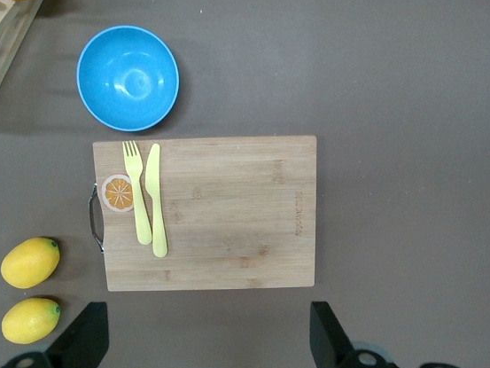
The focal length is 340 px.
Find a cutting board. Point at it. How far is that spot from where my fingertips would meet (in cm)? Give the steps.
Where the fingertips would meet: pixel (209, 309), depth ≈ 16.4 cm
Cutting board: pixel (237, 220), depth ≈ 52.4 cm
Forward = object depth - fingertip depth = 52.4 - 16.4 = 36.0 cm
Right of the fingertips ≈ 2.0 cm
Down from the fingertips ≈ 0.0 cm
Distance = √(forward² + right² + down²) = √(36.0² + 2.0² + 0.0²) = 36.1 cm
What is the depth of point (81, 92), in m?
0.452
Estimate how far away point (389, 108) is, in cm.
50.7
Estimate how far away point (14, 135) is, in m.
0.517
